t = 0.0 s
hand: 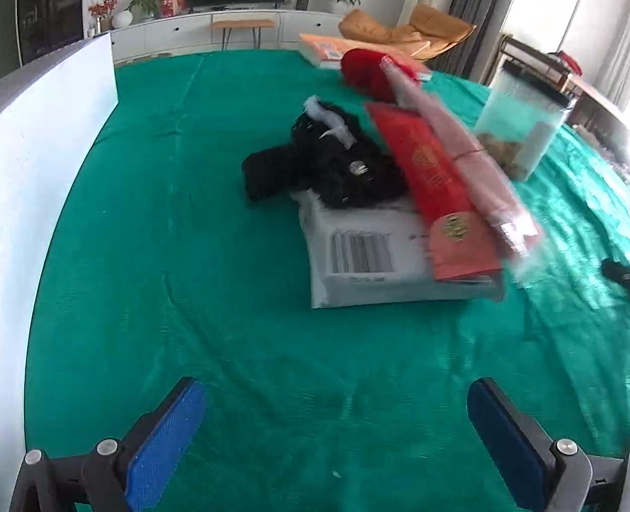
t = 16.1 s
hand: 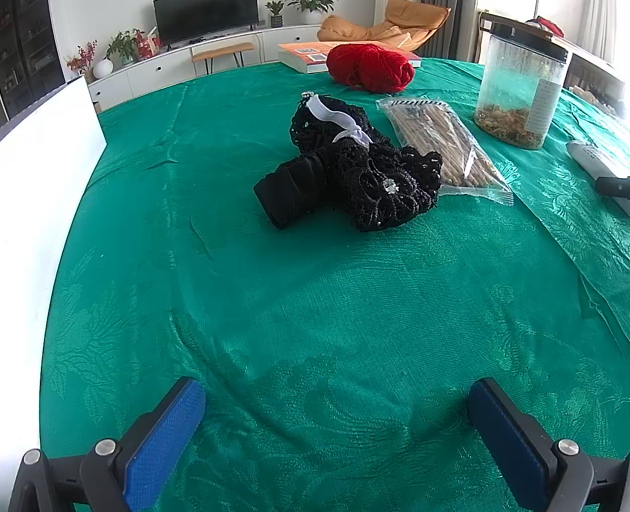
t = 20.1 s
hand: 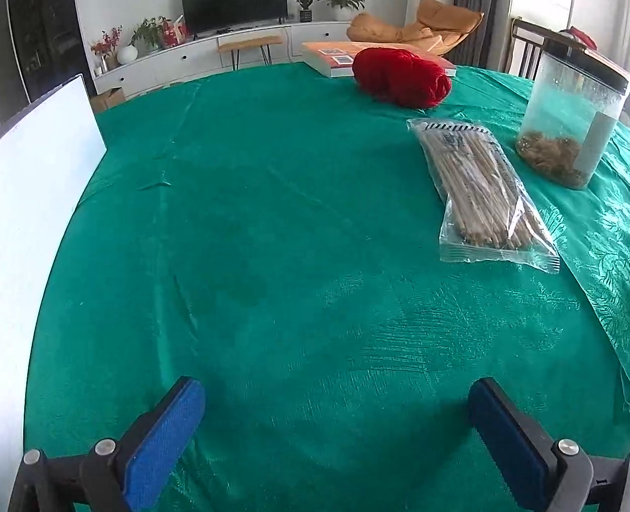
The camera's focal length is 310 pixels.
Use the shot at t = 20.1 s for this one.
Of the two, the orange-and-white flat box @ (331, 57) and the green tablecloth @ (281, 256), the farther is the orange-and-white flat box.
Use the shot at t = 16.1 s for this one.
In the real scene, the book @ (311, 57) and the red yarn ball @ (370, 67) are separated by 13.8 centimetres, point to point.
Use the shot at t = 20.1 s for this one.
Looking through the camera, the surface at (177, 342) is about 12.3 centimetres away.
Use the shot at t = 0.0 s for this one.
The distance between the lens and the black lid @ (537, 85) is 19.7 centimetres.
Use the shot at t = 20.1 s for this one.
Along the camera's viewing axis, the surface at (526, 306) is 12.5 centimetres out.
